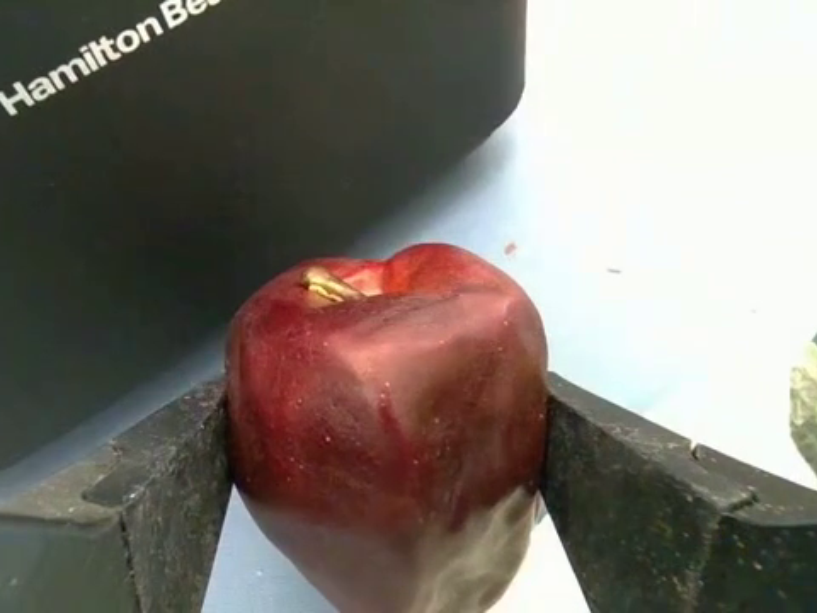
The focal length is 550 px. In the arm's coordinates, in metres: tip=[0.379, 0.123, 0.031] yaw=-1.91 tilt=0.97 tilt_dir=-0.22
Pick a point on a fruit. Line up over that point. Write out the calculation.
Fruit: pixel (382, 409)
Spot straight below the gripper: (382, 407)
Offset right in the picture ≈ 0.001 m
Offset up in the picture ≈ -0.013 m
Picture right, in the arm's axes = (cos(yaw), sin(yaw)) = (cos(-1.91), sin(-1.91)) = (-0.333, -0.943)
Picture up, in the arm's axes = (-sin(yaw), cos(yaw)) = (0.943, -0.333)
Move = offset right · picture right + offset up · picture up = 0.001 · (-0.333, -0.943) + (-0.013) · (0.943, -0.333) = (-0.013, 0.003) m
New position = tip + move = (0.379, 0.123) + (-0.013, 0.003) = (0.366, 0.126) m
Distance to move = √((-0.013)² + 0.003²) = 0.013 m
Lined up already (within 0.02 m)? 0.013 < 0.02, so yes
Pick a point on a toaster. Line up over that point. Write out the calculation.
Toaster: pixel (89, 188)
Spot straight below the gripper: (382, 407)
Offset right in the picture ≈ -0.062 m
Offset up in the picture ≈ 0.047 m
Picture right, in the arm's axes = (cos(yaw), sin(yaw)) = (cos(-1.91), sin(-1.91)) = (-0.333, -0.943)
Picture up, in the arm's axes = (-sin(yaw), cos(yaw)) = (0.943, -0.333)
Move = offset right · picture right + offset up · picture up = -0.062 · (-0.333, -0.943) + 0.047 · (0.943, -0.333) = (0.065, 0.043) m
New position = tip + move = (0.379, 0.123) + (0.065, 0.043) = (0.444, 0.166) m
Distance to move = √(0.065² + 0.043²) = 0.078 m
Lined up already (within 0.02 m)? 0.078 ≥ 0.02, so no
